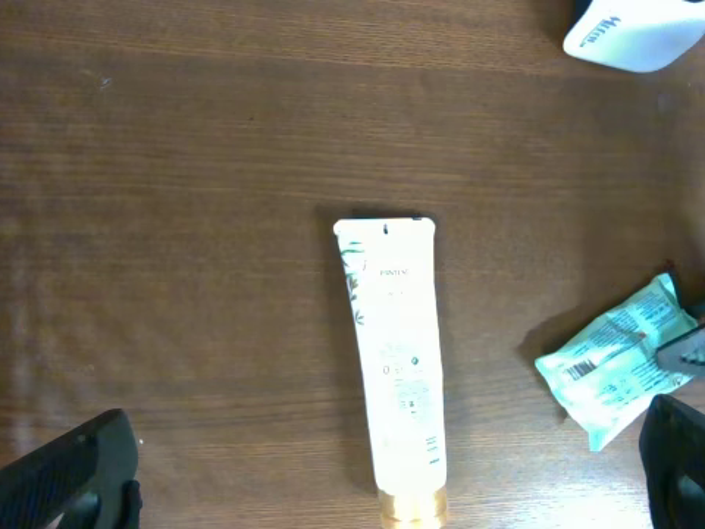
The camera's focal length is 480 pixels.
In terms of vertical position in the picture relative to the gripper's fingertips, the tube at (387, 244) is further up.
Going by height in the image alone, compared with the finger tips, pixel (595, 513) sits lower.
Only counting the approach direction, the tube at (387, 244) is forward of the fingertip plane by 24.2 cm.
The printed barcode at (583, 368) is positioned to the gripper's right.
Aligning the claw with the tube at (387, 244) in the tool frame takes 0.7 cm right and 6.5 cm down.
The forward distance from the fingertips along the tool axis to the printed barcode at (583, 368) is 21.8 cm.
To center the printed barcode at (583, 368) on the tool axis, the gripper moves 15.6 cm right and 15.6 cm down.
